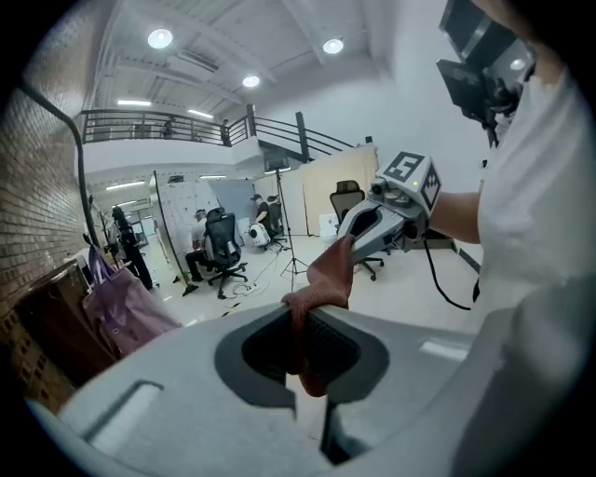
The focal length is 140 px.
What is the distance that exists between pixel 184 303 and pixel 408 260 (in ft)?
11.188

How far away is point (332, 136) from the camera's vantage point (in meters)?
2.970

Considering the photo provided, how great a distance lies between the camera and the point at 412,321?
95.6 centimetres

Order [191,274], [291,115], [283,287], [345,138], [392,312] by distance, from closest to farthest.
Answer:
[392,312], [283,287], [191,274], [345,138], [291,115]

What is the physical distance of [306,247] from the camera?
2.958 meters

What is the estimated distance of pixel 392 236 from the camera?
19.1cm

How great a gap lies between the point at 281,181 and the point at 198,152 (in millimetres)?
2492

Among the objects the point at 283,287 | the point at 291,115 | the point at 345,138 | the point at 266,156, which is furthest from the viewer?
the point at 291,115

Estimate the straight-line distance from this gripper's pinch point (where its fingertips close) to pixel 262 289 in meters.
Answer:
1.868

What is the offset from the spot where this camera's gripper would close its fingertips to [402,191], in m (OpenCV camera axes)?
(0.147, -0.116, 0.065)

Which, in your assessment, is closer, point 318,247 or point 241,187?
point 318,247

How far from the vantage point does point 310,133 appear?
317.3cm

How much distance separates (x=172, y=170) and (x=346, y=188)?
4.209 metres

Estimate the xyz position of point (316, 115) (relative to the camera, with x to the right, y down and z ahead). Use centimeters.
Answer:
(47.6, -302.9, 297.5)

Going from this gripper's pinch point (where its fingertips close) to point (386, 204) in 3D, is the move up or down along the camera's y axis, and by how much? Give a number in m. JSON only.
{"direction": "up", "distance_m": 0.101}

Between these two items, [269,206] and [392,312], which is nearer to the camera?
[392,312]

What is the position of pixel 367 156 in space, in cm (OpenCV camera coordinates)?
(122.3, -136.9, 214.1)

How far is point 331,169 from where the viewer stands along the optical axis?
2.742 m

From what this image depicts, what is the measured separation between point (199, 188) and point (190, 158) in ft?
3.857

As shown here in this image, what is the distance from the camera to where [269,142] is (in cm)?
375.3

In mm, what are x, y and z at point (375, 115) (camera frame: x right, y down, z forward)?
(1797, -2742, 2414)

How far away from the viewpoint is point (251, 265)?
8.312 feet

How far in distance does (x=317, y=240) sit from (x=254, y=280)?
174.3cm

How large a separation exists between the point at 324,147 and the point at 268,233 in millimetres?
2505

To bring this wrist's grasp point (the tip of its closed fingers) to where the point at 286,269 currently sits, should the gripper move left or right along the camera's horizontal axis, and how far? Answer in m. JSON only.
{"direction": "left", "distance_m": 0.186}

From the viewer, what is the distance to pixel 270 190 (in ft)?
12.669
